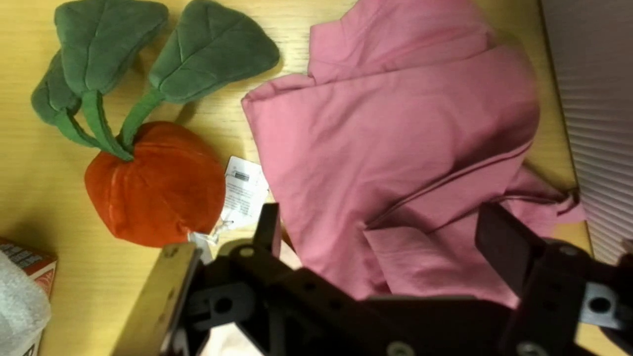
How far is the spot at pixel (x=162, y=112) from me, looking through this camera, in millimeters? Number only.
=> 262
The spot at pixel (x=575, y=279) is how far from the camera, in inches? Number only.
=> 3.6
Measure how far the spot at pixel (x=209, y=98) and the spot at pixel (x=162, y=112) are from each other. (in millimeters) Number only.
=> 36
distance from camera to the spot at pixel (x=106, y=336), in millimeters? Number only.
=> 300
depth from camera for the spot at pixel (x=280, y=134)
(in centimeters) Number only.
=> 26.3
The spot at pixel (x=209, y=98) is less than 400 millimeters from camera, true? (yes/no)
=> yes
